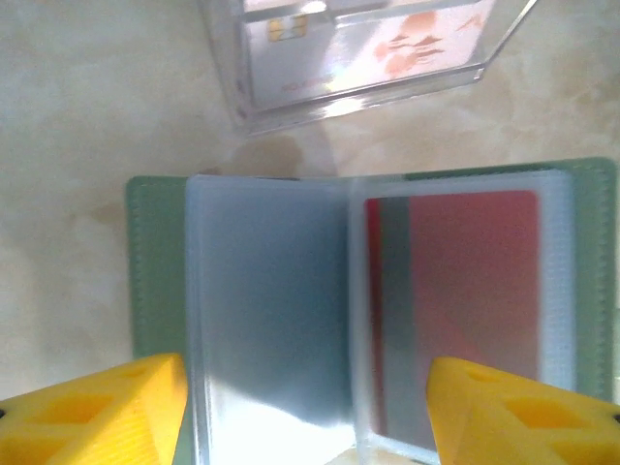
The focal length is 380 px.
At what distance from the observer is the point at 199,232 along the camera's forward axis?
0.323 ft

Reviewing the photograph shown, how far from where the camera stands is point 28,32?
122 millimetres

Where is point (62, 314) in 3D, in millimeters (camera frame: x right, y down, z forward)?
(-80, 26, 126)

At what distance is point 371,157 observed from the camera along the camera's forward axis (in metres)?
0.149

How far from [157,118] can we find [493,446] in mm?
131

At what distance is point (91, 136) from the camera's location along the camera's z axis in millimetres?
126

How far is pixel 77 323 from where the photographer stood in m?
0.127

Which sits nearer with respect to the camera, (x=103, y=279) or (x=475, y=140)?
(x=103, y=279)

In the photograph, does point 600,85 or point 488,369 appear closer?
point 488,369

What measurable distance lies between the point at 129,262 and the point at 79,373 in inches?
1.63

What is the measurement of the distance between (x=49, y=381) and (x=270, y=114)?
0.384 ft

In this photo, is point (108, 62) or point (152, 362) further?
point (108, 62)

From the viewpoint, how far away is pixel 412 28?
123 millimetres

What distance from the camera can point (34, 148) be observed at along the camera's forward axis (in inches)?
4.83

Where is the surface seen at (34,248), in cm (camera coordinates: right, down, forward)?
(-8.8, 0.4, 12.3)

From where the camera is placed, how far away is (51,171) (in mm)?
124

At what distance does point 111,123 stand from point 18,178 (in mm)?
34

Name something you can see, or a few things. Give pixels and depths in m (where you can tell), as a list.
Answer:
- pale pinkish-white card [387,45]: 0.125 m
- card holder [156,263]
- red credit card [470,281]
